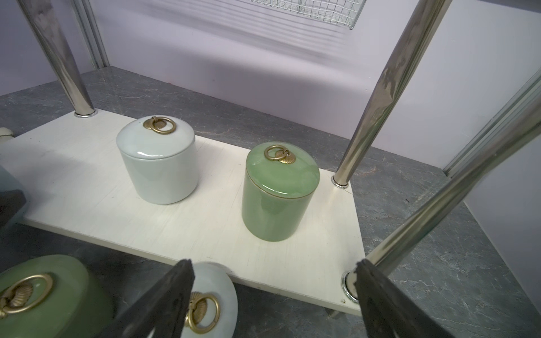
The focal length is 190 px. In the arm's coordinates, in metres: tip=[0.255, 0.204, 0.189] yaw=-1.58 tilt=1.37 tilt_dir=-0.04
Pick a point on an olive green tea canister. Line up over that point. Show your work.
Olive green tea canister: pixel (282, 170)
Spot straight below the gripper: below the image
Offset right in the image: about 0.013 m
Offset up in the image: about 0.100 m
Image right, in the arm's axes = (cos(yaw), sin(yaw)) = (cos(-1.58), sin(-1.58)) = (-0.009, -1.000)
Image up, in the arm's axes = (-sin(yaw), cos(yaw)) = (1.000, -0.009)
Move = offset right * image right + offset up * image up = 0.013 * (-0.009, -1.000) + 0.100 * (1.000, -0.009) = (0.100, -0.014) m
Goal = tip + move = (0.255, 0.204) + (0.100, -0.014) = (0.355, 0.190) m
Distance to move = sqrt(0.100^2 + (-0.014)^2) = 0.101 m
Lined up to begin with (within 0.02 m)? 0.101 >= 0.02, so no
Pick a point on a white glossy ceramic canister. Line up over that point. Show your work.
White glossy ceramic canister: pixel (156, 140)
Spot straight below the gripper: below the image
Offset right in the image: about -0.118 m
Offset up in the image: about 0.124 m
Image right, in the arm's axes = (cos(yaw), sin(yaw)) = (cos(-1.58), sin(-1.58)) = (-0.009, -1.000)
Image up, in the arm's axes = (-sin(yaw), cos(yaw)) = (1.000, -0.009)
Move = offset right * image right + offset up * image up = -0.118 * (-0.009, -1.000) + 0.124 * (1.000, -0.009) = (0.125, 0.117) m
Goal = tip + move = (0.255, 0.204) + (0.125, 0.117) = (0.380, 0.321) m
Distance to move = sqrt(0.125^2 + 0.117^2) = 0.171 m
Lined up to begin with (within 0.02 m)? 0.171 >= 0.02, so no
